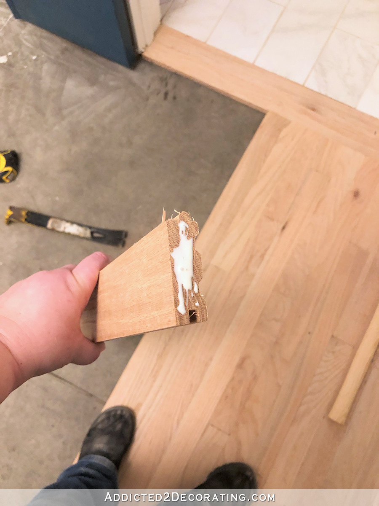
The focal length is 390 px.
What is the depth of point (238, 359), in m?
0.75
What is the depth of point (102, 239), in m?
0.81
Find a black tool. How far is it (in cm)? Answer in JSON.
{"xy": [65, 227], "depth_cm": 80.6}
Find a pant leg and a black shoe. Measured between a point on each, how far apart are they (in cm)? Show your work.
Pant leg: pixel (88, 474), depth ≈ 64.8 cm
Black shoe: pixel (230, 477), depth ≈ 68.8 cm
Gap across the image ≈ 24.4 cm
Depth gap = 68.8 - 64.8 = 4.0 cm
Total distance = sqrt(gap across the image^2 + depth gap^2) = sqrt(24.4^2 + 4.0^2) = 24.7 cm
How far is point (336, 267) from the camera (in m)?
0.78
